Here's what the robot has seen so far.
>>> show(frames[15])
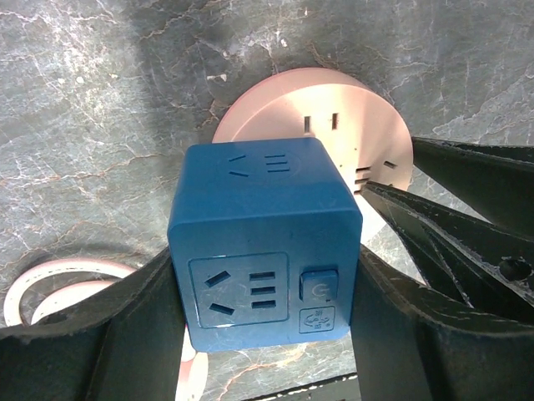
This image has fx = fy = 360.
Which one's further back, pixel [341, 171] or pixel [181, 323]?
Pixel [341, 171]
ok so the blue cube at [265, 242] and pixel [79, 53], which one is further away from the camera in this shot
Pixel [79, 53]
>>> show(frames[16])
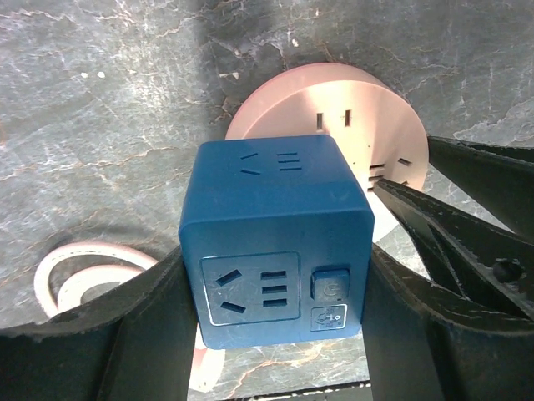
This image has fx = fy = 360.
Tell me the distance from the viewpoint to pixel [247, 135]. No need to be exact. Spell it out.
Sixteen centimetres
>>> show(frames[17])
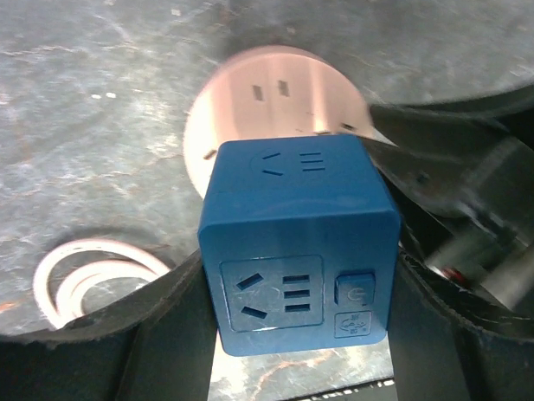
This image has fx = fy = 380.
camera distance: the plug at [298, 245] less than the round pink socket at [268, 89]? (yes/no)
Yes
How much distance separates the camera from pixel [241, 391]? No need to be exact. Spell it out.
Thirty-four centimetres
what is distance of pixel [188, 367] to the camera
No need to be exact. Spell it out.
Ten centimetres
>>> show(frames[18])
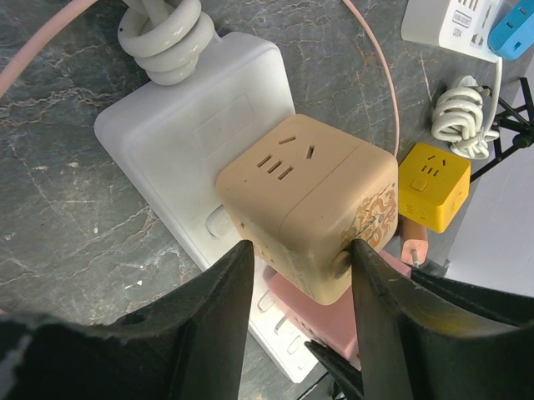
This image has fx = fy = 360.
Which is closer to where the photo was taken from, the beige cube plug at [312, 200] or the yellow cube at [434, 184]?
The beige cube plug
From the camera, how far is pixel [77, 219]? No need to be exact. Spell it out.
Sixteen centimetres
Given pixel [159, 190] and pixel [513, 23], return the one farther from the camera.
Pixel [513, 23]
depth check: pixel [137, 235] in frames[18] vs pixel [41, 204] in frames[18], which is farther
Pixel [137, 235] in frames[18]
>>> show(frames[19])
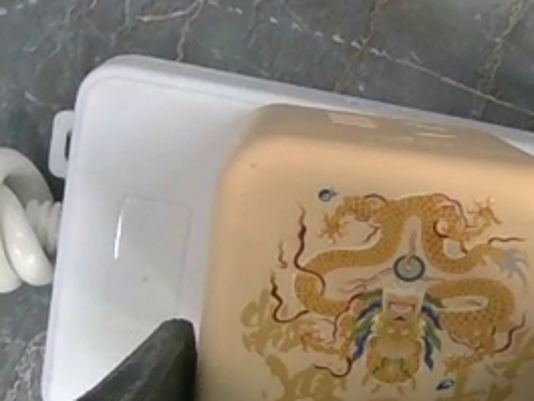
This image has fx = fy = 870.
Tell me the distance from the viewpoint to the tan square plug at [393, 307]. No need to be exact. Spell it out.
Twelve centimetres
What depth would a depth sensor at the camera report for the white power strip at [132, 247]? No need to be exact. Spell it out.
Eighteen centimetres
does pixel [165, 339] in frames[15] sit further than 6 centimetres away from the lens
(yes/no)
Yes
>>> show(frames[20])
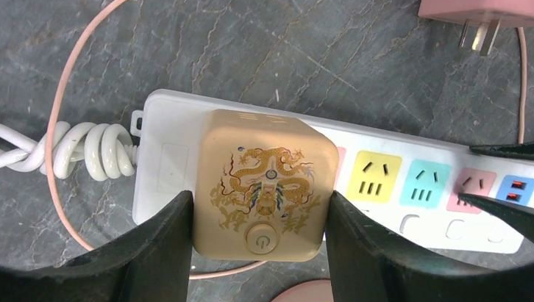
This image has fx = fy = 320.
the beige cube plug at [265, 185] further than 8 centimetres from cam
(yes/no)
Yes
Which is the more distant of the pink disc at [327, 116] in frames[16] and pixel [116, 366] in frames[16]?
The pink disc at [327, 116] in frames[16]
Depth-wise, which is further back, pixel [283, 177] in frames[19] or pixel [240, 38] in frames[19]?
Pixel [240, 38] in frames[19]
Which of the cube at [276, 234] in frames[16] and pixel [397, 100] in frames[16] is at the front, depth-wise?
The cube at [276, 234] in frames[16]
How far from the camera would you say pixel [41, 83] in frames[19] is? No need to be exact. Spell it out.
Twenty-one centimetres
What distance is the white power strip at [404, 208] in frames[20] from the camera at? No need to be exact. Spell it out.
Twenty-two centimetres
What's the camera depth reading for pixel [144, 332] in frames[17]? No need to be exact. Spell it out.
Eight centimetres
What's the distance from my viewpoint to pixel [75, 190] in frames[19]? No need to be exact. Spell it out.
Eighteen centimetres
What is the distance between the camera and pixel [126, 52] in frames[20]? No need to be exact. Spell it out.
Eighteen centimetres
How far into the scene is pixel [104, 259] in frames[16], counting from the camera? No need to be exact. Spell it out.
Twenty-three centimetres
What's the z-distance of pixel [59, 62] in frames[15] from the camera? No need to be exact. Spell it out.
Fifteen centimetres
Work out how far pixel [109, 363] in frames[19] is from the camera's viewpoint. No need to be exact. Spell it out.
Nineteen centimetres
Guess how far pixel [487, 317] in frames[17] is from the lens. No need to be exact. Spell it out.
Seven centimetres
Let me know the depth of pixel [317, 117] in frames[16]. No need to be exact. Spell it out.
Fifteen centimetres
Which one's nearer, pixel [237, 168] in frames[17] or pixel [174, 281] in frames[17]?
Pixel [174, 281] in frames[17]
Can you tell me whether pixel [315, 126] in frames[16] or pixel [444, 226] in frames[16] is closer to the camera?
Pixel [444, 226] in frames[16]
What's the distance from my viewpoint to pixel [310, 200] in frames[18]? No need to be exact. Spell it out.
Thirteen centimetres
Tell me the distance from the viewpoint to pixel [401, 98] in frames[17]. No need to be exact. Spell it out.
Twenty-two centimetres
